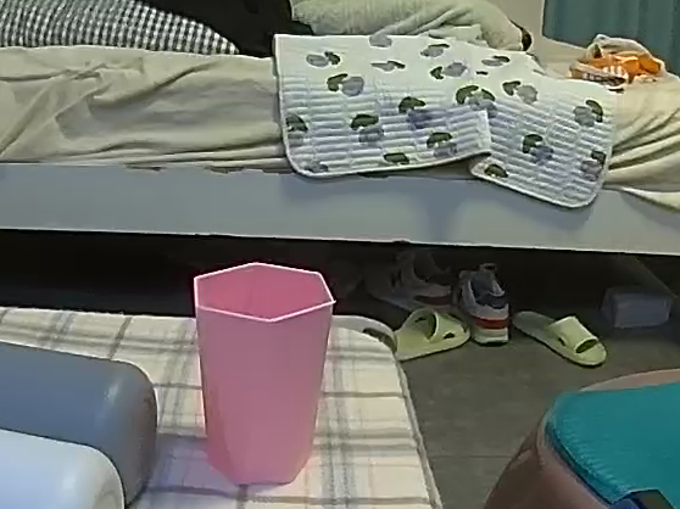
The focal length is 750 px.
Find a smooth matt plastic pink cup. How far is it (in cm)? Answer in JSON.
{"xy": [261, 369], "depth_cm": 33.2}
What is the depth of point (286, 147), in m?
1.399
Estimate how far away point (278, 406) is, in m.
0.343
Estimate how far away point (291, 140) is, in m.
1.395
